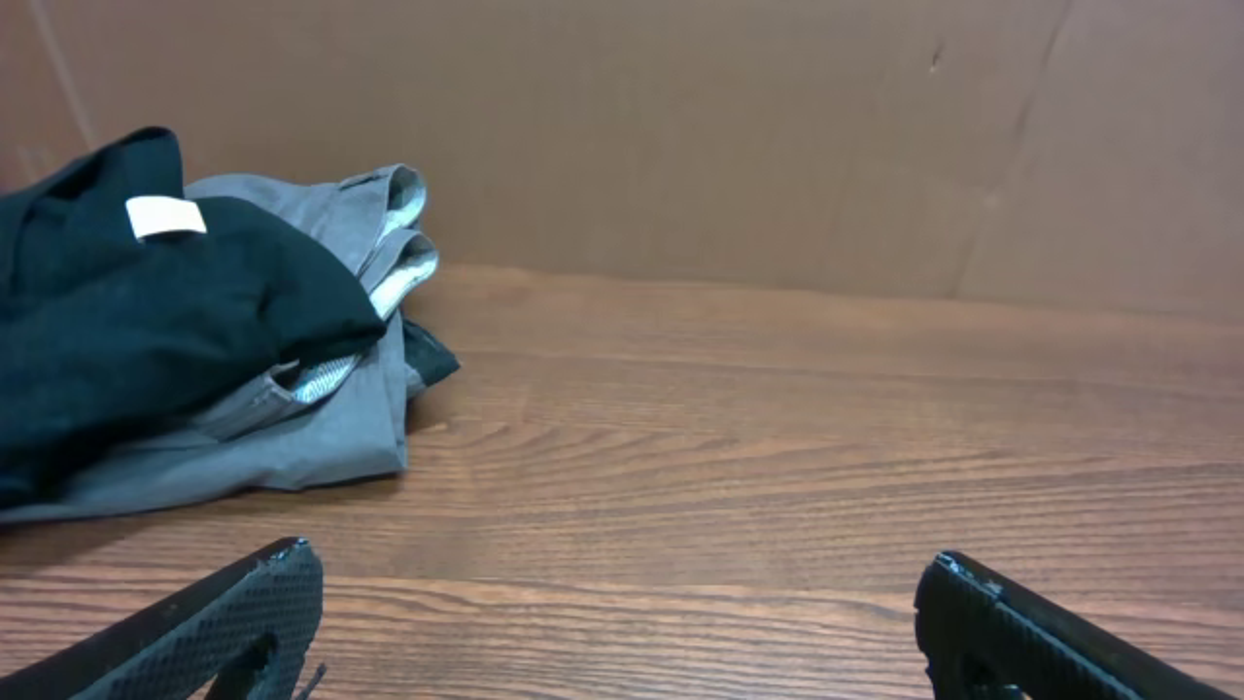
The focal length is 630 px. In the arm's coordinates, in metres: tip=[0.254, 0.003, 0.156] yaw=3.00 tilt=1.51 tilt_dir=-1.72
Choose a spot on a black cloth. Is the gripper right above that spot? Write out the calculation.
Black cloth: at (144, 321)
Spot straight below the gripper: below the image
Error right in the image ~ -0.210 m
Error up in the image ~ 0.186 m
Image right, in the arm's axes = (cos(yaw), sin(yaw)) = (cos(3.00), sin(3.00)) = (-0.990, 0.141)
Image up, in the arm's axes = (-sin(yaw), cos(yaw)) = (-0.141, -0.990)
Move = error right * image right + error up * image up = -0.210 * (-0.990, 0.141) + 0.186 * (-0.141, -0.990) = (0.182, -0.214) m
Target = tip + move = (0.254, 0.003) + (0.182, -0.214) = (0.436, -0.211) m
Length of the move = sqrt(0.182**2 + (-0.214)**2) = 0.281 m
Lined up (within 0.02 m)? 0.281 >= 0.02, so no
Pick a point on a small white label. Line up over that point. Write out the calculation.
Small white label: at (162, 214)
Spot straight below the gripper: below the image
Error right in the image ~ -0.257 m
Error up in the image ~ 0.280 m
Image right, in the arm's axes = (cos(yaw), sin(yaw)) = (cos(3.00), sin(3.00)) = (-0.990, 0.141)
Image up, in the arm's axes = (-sin(yaw), cos(yaw)) = (-0.141, -0.990)
Move = error right * image right + error up * image up = -0.257 * (-0.990, 0.141) + 0.280 * (-0.141, -0.990) = (0.215, -0.313) m
Target = tip + move = (0.254, 0.003) + (0.215, -0.313) = (0.469, -0.310) m
Length of the move = sqrt(0.215**2 + (-0.313)**2) = 0.380 m
Lined up before the move (within 0.02 m)? 0.380 >= 0.02, so no
